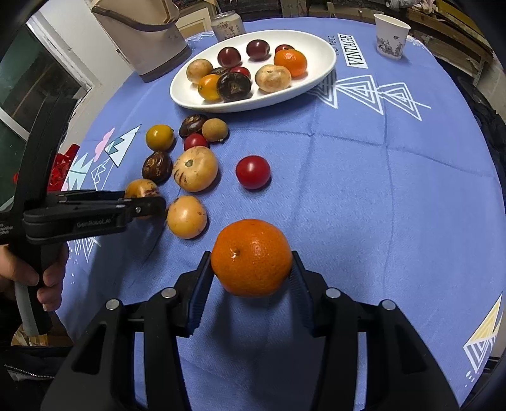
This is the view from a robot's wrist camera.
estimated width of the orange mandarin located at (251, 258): 4.5 cm
